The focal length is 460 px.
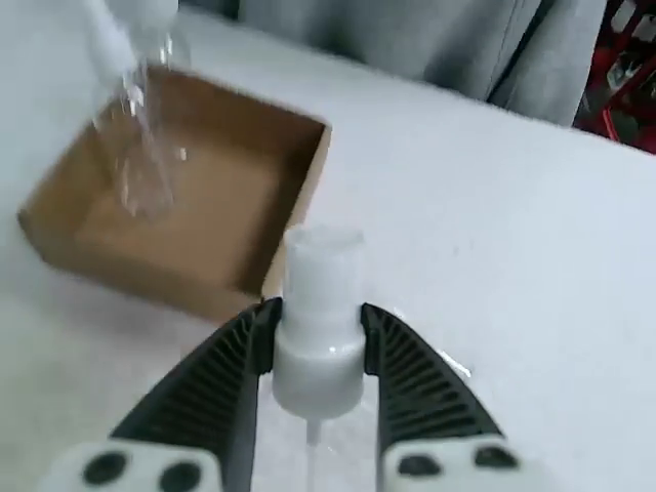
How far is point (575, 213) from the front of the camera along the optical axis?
420mm

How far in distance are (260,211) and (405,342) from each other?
0.855ft

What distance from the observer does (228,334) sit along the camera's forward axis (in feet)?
0.367

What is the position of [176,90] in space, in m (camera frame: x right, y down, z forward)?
(-0.120, -0.116, 0.345)

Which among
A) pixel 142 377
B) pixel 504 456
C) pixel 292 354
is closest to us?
pixel 504 456

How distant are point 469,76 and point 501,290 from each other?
232mm

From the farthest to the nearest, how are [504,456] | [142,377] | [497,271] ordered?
1. [497,271]
2. [142,377]
3. [504,456]

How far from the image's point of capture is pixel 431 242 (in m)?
0.373

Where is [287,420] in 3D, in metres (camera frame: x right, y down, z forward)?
(-0.031, 0.106, 0.282)

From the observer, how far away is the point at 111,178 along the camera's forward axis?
1.143 feet

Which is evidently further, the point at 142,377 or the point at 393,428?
the point at 142,377

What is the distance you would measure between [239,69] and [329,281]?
38.9cm

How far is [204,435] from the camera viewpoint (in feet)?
0.267

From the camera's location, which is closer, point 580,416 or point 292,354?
point 292,354

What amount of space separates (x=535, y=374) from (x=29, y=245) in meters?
0.359

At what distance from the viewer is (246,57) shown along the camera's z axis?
0.456 meters

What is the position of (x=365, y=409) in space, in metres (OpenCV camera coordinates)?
(0.017, 0.103, 0.292)

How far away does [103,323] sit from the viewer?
29.6 centimetres

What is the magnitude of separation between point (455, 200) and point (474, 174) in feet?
0.133

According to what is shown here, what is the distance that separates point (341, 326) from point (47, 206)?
0.837ft

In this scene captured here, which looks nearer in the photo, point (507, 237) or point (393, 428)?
point (393, 428)

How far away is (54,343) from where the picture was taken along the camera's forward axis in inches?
11.20

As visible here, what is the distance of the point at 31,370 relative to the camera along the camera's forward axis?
274 millimetres
